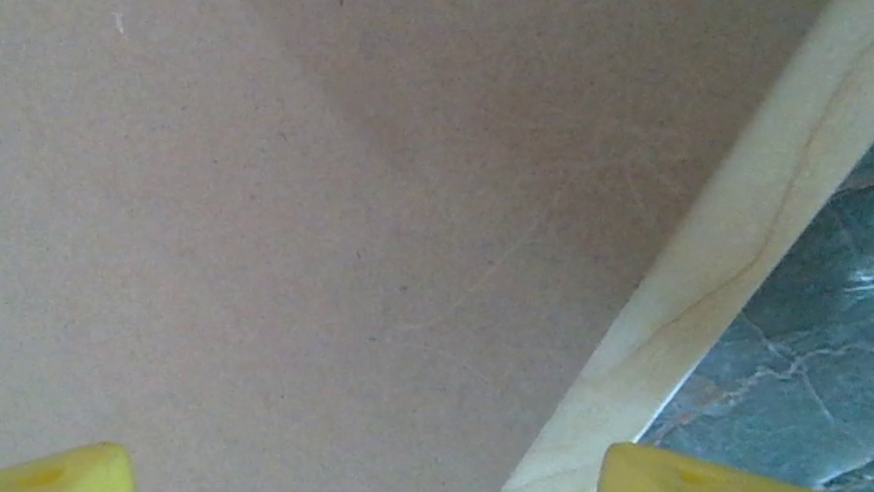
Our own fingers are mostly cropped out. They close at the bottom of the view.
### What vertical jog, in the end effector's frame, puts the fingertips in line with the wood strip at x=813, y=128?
1.9 inches up.

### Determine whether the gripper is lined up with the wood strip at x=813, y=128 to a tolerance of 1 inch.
No.

